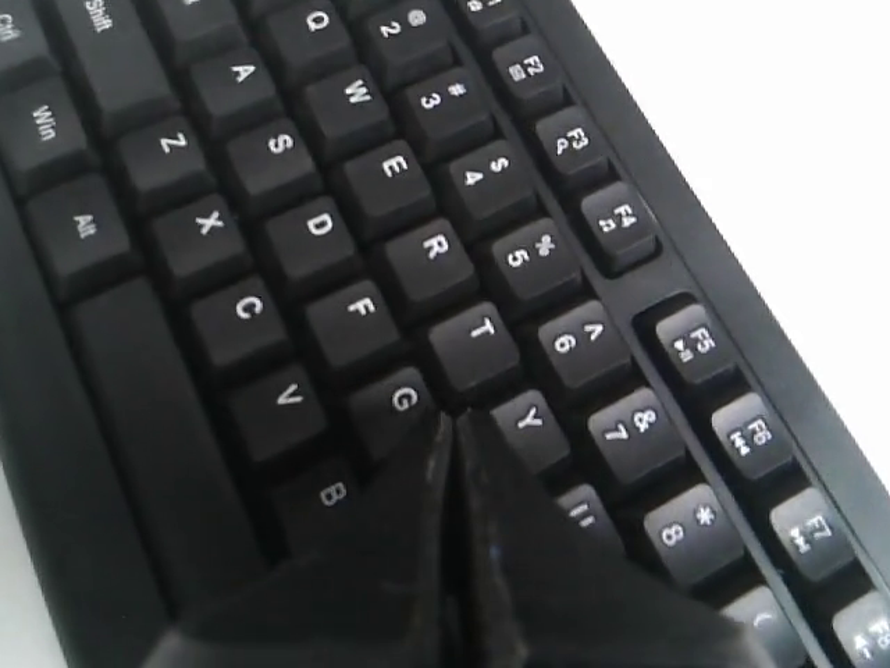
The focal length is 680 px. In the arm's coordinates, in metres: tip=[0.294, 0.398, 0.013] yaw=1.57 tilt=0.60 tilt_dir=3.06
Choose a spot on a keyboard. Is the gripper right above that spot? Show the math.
Keyboard: at (321, 237)
Spot straight below the gripper: (452, 499)
Gap right in the image ≈ -0.025 m
Gap up in the image ≈ 0.049 m
Image right, in the arm's axes = (cos(yaw), sin(yaw)) = (cos(1.57), sin(1.57)) = (0.001, 1.000)
Image up, in the arm's axes = (-sin(yaw), cos(yaw)) = (-1.000, 0.001)
Move = gap right · image right + gap up · image up = -0.025 · (0.001, 1.000) + 0.049 · (-1.000, 0.001) = (-0.049, -0.025) m
Goal = tip + move = (0.294, 0.398) + (-0.049, -0.025) = (0.245, 0.373) m
Length of the move = √((-0.049)² + (-0.025)²) = 0.055 m
Lined up (within 0.02 m)? 0.055 ≥ 0.02, so no
